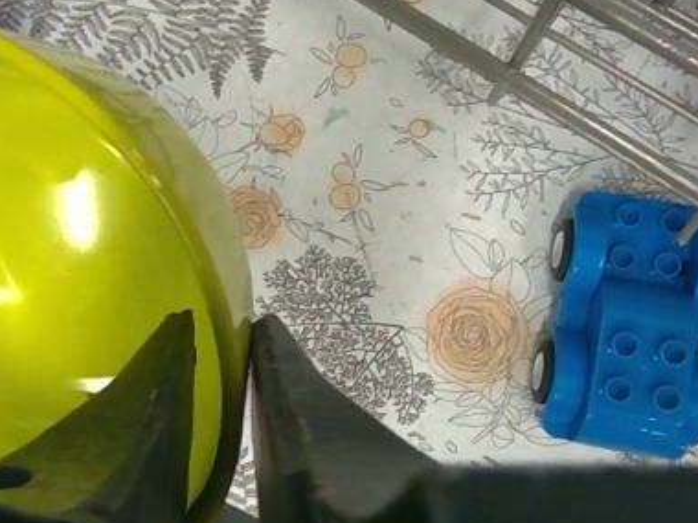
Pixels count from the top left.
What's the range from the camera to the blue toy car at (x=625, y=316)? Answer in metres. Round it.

0.30 m

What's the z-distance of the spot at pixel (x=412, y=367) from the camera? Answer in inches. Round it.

13 in

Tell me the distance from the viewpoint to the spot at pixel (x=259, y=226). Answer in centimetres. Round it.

34 cm

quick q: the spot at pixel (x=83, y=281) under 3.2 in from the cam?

no

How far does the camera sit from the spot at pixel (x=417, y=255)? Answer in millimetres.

339 mm

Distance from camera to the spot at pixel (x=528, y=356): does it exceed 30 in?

no

